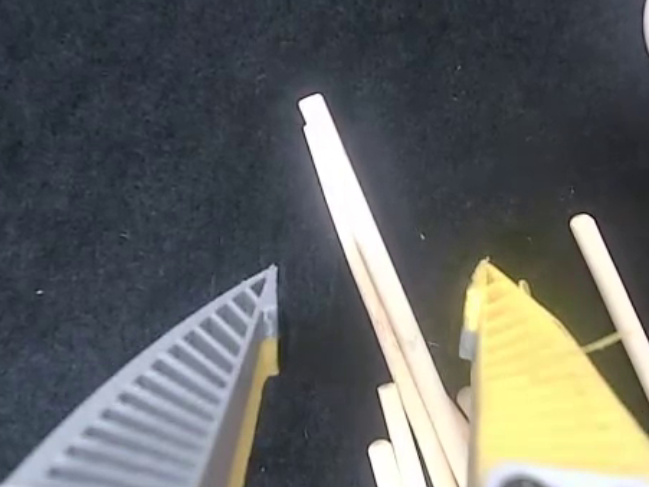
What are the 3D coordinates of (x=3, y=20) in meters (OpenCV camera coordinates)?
(-0.077, -0.053, 0.157)

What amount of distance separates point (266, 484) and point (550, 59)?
12.5 centimetres

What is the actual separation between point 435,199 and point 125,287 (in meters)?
0.078

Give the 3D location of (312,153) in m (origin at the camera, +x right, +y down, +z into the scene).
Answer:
(-0.003, -0.022, 0.158)

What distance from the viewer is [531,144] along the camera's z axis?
0.521ft

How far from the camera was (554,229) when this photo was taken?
0.525ft

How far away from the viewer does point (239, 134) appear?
0.159 metres

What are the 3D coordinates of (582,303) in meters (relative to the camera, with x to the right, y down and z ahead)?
(0.064, 0.015, 0.161)

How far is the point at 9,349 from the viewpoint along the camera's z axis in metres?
0.162

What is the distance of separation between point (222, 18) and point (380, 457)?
0.371 feet

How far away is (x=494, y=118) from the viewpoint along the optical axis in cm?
15.8

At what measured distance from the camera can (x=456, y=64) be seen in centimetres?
15.8

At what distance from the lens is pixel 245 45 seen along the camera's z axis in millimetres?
157

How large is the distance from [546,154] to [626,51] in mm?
33

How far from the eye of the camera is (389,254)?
16.1cm

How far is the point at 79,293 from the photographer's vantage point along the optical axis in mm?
161

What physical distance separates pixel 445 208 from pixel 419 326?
0.097ft

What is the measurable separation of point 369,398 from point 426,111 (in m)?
0.072
